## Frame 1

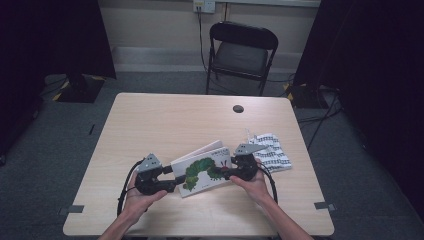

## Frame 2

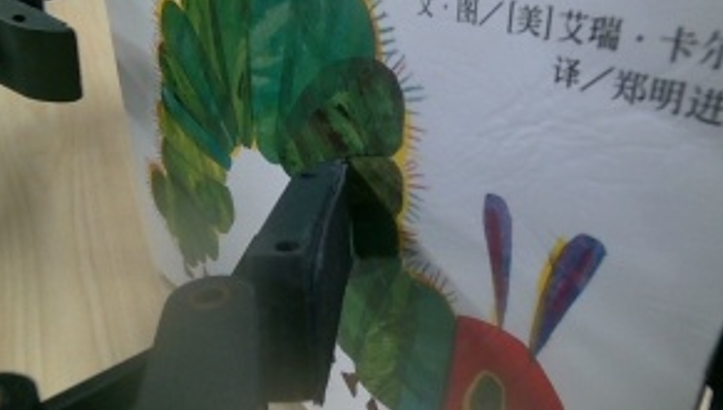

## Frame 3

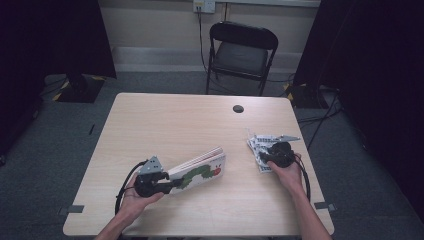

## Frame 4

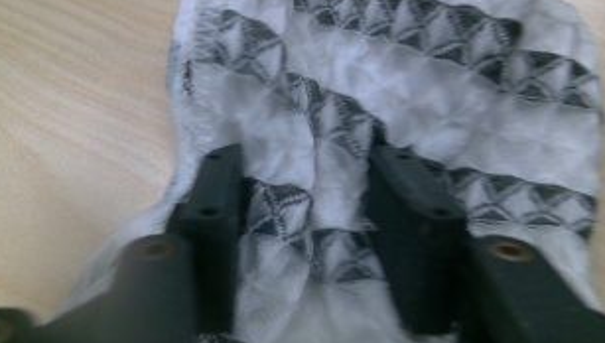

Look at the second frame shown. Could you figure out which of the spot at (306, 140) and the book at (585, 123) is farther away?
the spot at (306, 140)

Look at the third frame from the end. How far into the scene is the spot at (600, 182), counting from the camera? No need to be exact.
61 millimeters

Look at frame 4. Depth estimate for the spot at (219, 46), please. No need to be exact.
97 millimeters

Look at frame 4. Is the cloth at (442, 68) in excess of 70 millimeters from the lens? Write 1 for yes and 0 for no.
1

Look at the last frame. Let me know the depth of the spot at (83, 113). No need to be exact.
122 millimeters

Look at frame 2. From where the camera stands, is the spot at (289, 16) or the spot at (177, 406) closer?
the spot at (177, 406)

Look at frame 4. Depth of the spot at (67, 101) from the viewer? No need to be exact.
123 millimeters

